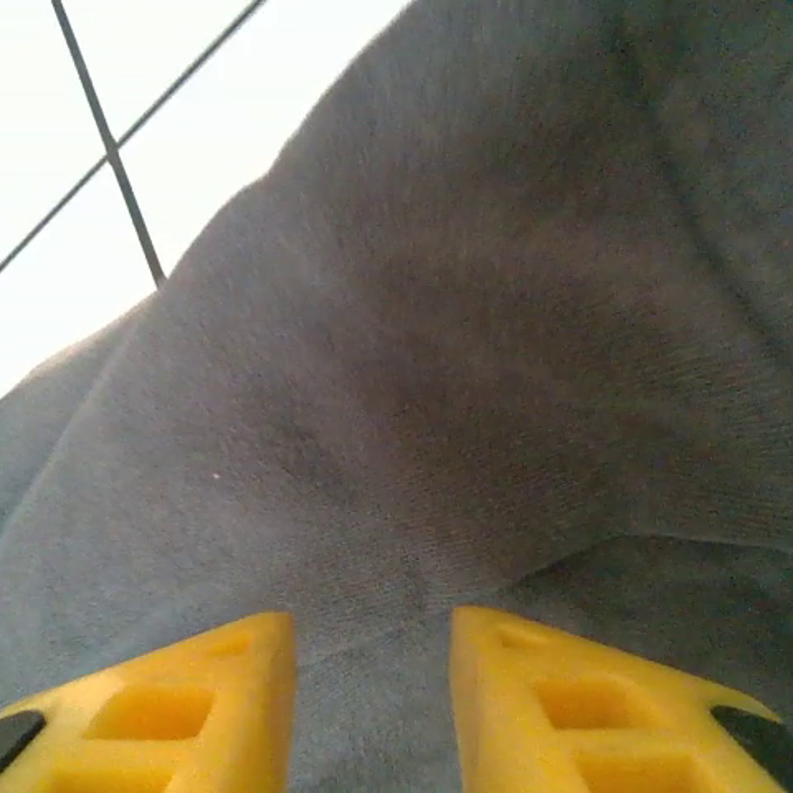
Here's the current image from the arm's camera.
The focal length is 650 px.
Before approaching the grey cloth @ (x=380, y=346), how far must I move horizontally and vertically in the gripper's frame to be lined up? right by 0.2cm, then up by 2.8cm
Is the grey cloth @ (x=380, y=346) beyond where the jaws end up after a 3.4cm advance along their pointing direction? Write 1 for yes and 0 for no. 1
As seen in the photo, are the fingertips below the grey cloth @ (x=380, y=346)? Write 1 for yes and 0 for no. 1
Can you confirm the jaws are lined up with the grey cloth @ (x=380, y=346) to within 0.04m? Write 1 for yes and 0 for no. 1
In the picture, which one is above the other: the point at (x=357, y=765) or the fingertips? the fingertips
